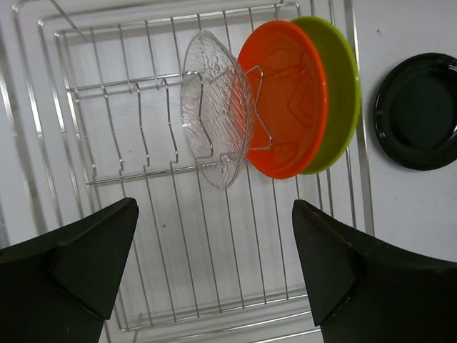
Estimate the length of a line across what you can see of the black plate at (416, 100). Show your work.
True span: about 14.5 cm
Edge pixels: (415, 56), (415, 168)
Apparent span = 168 - 56 = 112 px
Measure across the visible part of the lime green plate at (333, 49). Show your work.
True span: about 12.1 cm
Edge pixels: (323, 20), (333, 163)
Apparent span = sqrt((333 - 323)^2 + (163 - 20)^2) = 143 px
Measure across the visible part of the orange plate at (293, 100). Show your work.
True span: about 14.1 cm
Edge pixels: (277, 20), (292, 175)
Apparent span = sqrt((292 - 277)^2 + (175 - 20)^2) = 156 px
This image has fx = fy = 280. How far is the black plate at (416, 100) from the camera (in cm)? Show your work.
Depth = focal length * true span / apparent span = 280 * 14.5 / 112 = 36.2 cm
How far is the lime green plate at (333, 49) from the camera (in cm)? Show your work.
Depth = focal length * true span / apparent span = 280 * 12.1 / 143 = 23.7 cm
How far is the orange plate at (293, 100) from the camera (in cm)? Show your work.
Depth = focal length * true span / apparent span = 280 * 14.1 / 156 = 25.3 cm
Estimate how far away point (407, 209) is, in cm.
39.3
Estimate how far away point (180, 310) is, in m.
0.38
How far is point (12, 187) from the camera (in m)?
0.34
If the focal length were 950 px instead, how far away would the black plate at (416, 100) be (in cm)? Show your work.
Depth = focal length * true span / apparent span = 950 * 14.5 / 112 = 123.0 cm
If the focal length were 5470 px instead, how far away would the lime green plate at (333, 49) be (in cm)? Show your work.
Depth = focal length * true span / apparent span = 5470 * 12.1 / 143 = 462.8 cm
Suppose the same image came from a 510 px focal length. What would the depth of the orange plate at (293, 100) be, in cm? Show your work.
Depth = focal length * true span / apparent span = 510 * 14.1 / 156 = 46.1 cm
